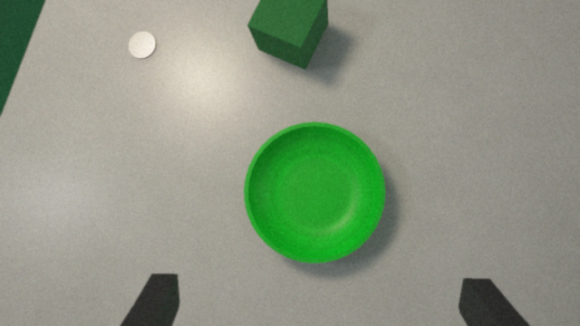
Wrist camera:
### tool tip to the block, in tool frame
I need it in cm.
0.8 centimeters to the left; 6.9 centimeters up; 19.2 centimeters forward

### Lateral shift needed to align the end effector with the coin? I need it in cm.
12.6 centimeters to the left

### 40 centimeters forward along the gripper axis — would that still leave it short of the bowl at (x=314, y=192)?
no

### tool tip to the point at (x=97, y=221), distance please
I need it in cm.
approximately 25.3 centimeters

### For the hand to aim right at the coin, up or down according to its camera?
up

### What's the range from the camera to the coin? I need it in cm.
approximately 32.7 centimeters

